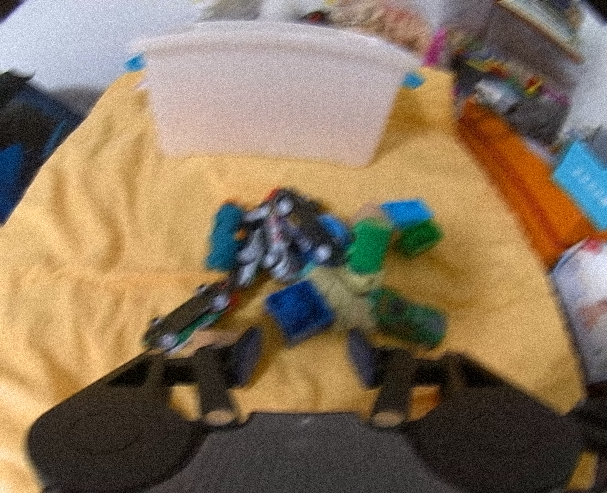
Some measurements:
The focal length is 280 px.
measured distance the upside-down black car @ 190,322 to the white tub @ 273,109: 20.2 centimetres
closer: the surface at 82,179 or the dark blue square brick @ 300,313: the dark blue square brick @ 300,313
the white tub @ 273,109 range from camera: 23.6 centimetres
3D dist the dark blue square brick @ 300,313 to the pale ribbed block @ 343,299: 3.1 centimetres
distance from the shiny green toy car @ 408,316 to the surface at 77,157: 36.7 centimetres
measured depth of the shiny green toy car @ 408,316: 17.9 centimetres
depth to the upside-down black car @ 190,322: 15.6 centimetres
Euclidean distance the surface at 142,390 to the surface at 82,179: 26.7 centimetres
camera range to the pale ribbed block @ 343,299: 18.0 centimetres
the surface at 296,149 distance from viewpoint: 27.8 centimetres
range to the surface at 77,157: 22.8 centimetres
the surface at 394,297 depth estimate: 18.7 centimetres
